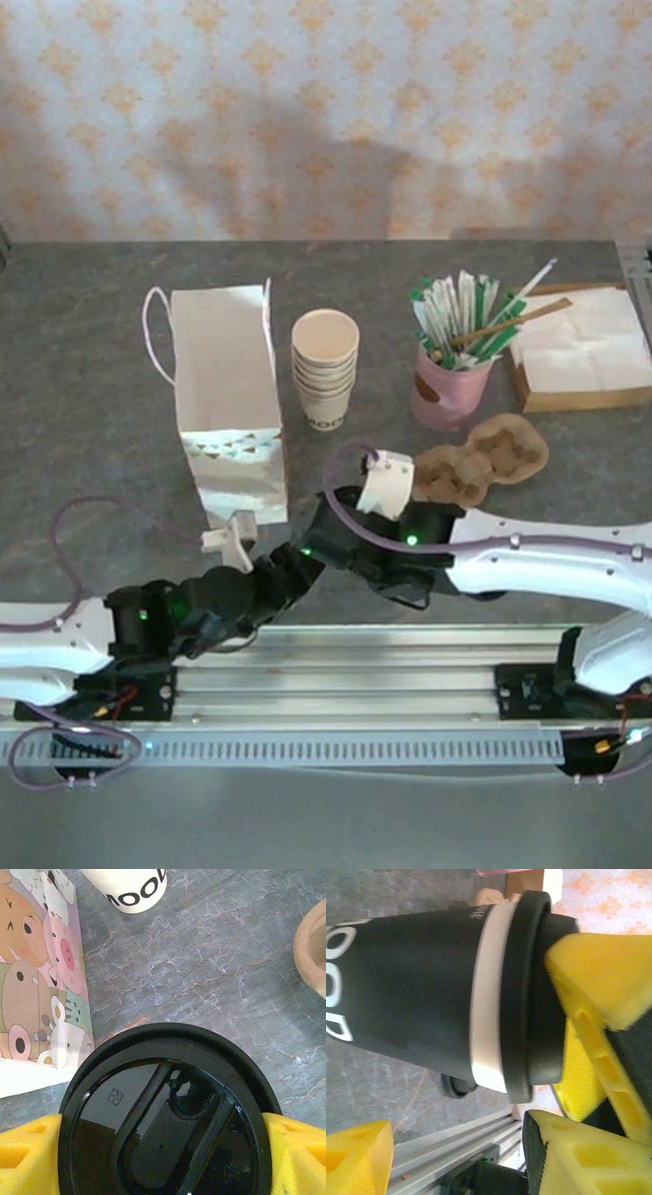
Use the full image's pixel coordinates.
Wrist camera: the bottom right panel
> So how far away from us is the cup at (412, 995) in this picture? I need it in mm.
Approximately 110 millimeters.
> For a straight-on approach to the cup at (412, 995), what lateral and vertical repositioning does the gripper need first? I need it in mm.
Left 17 millimeters and up 32 millimeters.
